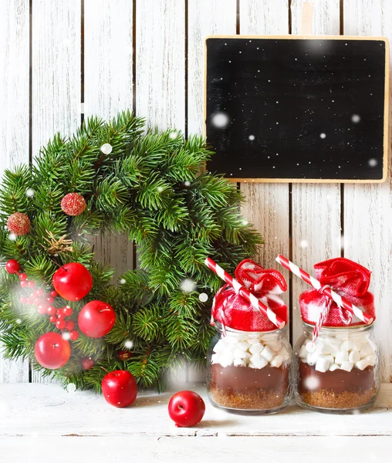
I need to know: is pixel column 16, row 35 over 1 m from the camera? nope
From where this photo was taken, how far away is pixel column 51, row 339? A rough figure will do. 0.70 m
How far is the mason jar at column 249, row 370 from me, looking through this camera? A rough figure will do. 0.69 m
